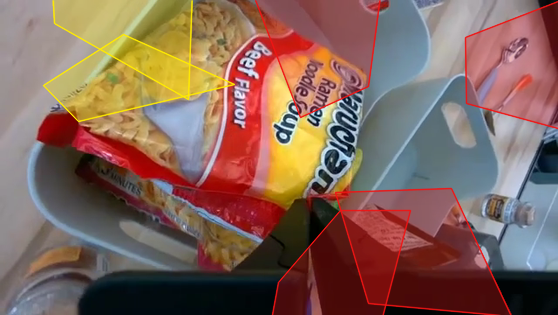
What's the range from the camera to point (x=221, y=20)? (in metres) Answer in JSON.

{"result_m": 0.13}

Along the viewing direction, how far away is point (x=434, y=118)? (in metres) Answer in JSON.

{"result_m": 0.27}

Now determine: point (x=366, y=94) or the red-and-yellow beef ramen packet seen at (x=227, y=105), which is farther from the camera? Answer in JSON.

{"result": "point (x=366, y=94)"}

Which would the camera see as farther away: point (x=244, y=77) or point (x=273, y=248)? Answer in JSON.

{"result": "point (x=244, y=77)"}

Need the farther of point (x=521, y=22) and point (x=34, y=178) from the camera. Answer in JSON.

{"result": "point (x=521, y=22)"}

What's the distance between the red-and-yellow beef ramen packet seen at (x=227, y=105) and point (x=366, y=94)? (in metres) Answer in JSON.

{"result_m": 0.13}

